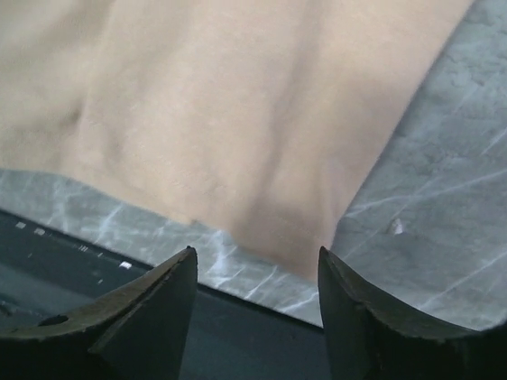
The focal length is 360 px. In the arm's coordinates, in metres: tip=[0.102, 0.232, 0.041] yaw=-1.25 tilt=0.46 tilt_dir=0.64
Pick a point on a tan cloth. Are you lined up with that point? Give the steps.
Tan cloth: pixel (238, 116)
Going straight down, the gripper lands at: (267, 227)
Offset right in the picture: about -0.013 m
Offset up in the picture: about 0.053 m
Picture right, in the arm's axes = (cos(yaw), sin(yaw)) = (cos(-1.25), sin(-1.25)) = (0.315, -0.949)
Picture up, in the arm's axes = (-sin(yaw), cos(yaw)) = (0.949, 0.315)
Move = offset right * picture right + offset up * picture up = -0.013 * (0.315, -0.949) + 0.053 * (0.949, 0.315) = (0.046, 0.029) m
Goal = tip + move = (0.102, 0.232) + (0.046, 0.029) = (0.148, 0.261) m
Length of the move = sqrt(0.046^2 + 0.029^2) = 0.054 m
Lined up (within 0.02 m)? 0.054 >= 0.02, so no
